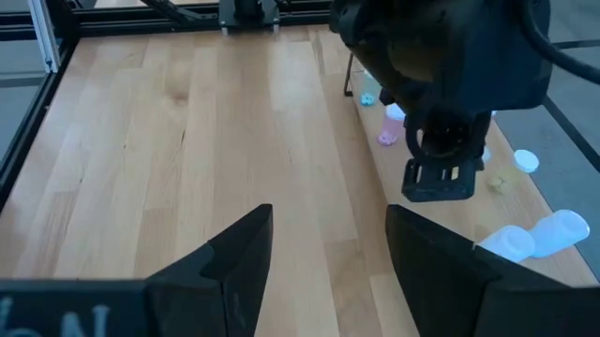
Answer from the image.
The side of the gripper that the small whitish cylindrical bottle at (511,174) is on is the right.
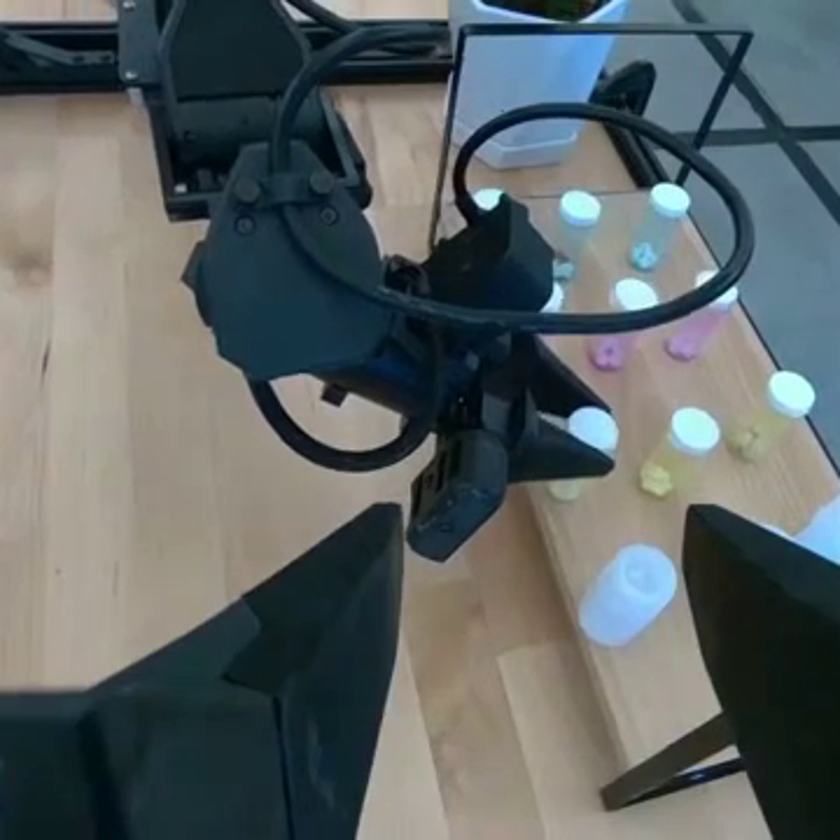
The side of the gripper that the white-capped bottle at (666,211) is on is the right.
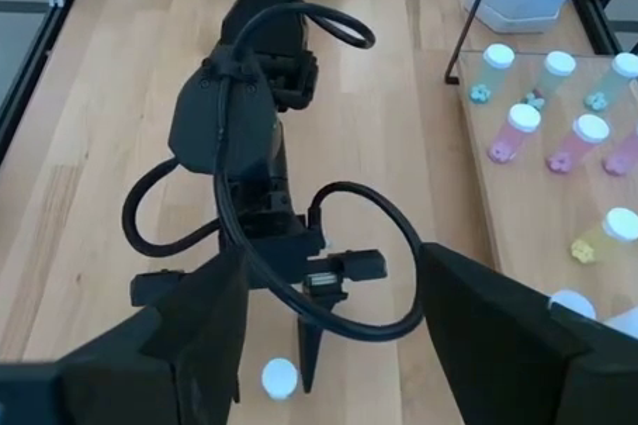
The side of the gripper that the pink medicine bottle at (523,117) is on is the right.
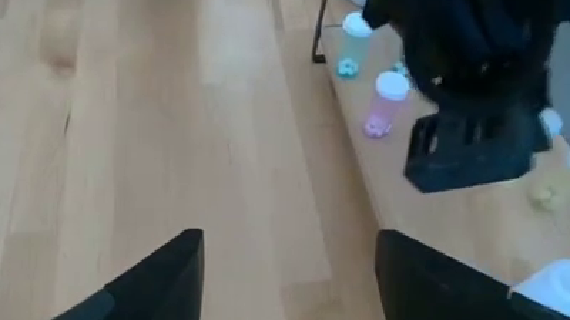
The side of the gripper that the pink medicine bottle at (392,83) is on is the right.
